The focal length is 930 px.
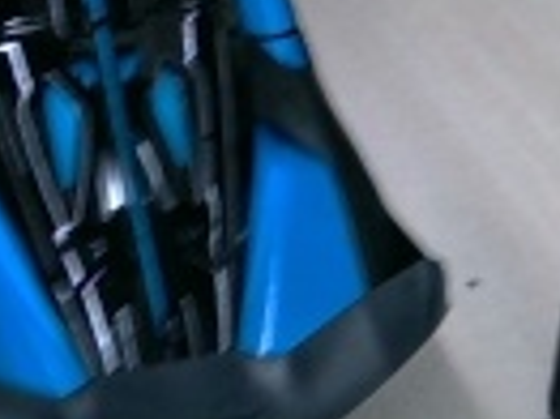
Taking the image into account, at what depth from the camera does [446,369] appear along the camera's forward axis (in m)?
0.144

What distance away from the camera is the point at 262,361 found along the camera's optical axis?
89mm

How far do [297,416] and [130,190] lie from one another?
0.098 ft

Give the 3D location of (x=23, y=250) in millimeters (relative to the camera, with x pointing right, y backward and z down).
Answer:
(-27, -95, 4)

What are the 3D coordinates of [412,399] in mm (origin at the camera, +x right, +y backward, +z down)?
(19, -141, 28)

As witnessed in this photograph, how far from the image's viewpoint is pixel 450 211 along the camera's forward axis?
157 mm

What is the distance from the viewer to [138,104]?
0.107 metres

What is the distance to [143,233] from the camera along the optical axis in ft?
0.322

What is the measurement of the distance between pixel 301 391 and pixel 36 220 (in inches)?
1.29

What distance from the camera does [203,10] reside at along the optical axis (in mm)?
114

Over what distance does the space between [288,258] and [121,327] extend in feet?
0.060

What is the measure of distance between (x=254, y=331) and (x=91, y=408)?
20 mm

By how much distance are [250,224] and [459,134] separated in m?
0.076

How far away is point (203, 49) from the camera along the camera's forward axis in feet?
0.361

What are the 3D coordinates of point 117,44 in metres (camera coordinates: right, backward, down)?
(-0.020, -0.110, -0.020)

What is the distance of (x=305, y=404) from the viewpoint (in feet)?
0.298

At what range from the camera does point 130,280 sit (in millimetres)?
96
